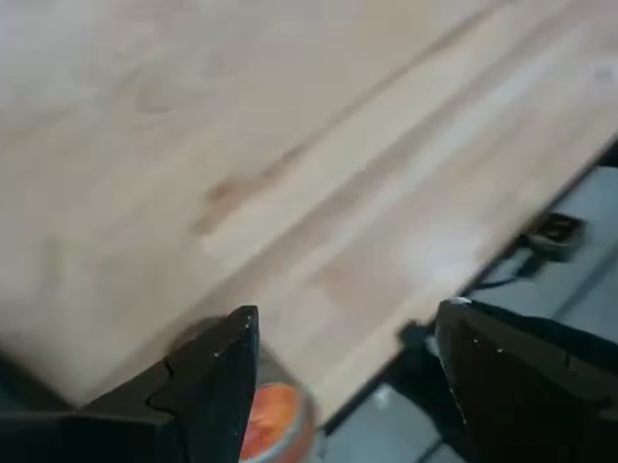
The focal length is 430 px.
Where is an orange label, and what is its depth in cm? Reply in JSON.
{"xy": [273, 410], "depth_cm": 26.2}
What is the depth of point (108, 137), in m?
0.242
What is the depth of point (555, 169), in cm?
47.1
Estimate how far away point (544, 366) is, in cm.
7.0
